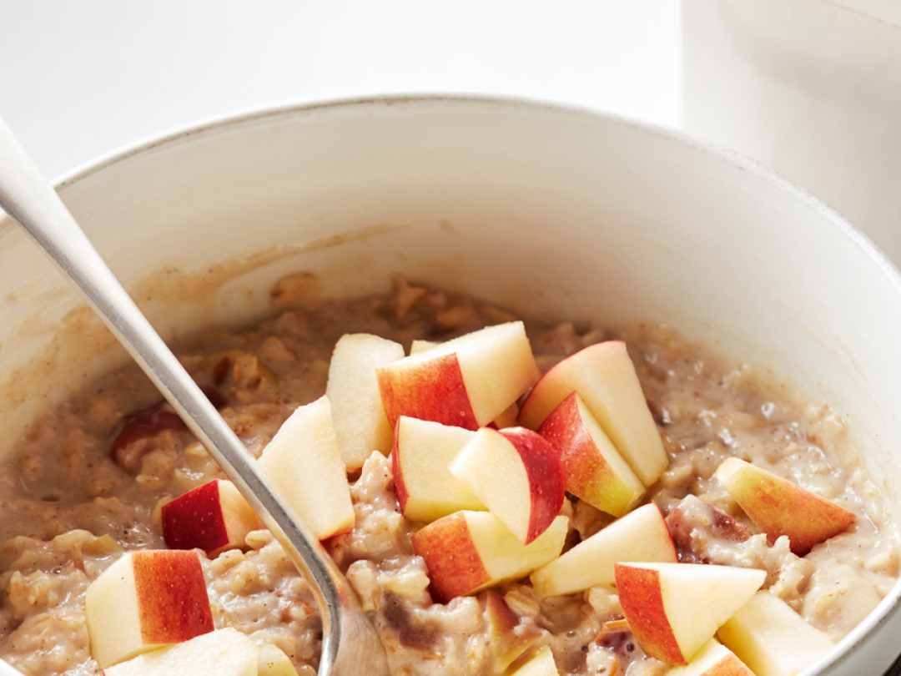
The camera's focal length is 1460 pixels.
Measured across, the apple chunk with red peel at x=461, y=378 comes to 1.7cm.
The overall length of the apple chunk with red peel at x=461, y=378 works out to 2.9cm.
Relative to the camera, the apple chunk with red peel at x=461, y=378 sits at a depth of 26.7cm.
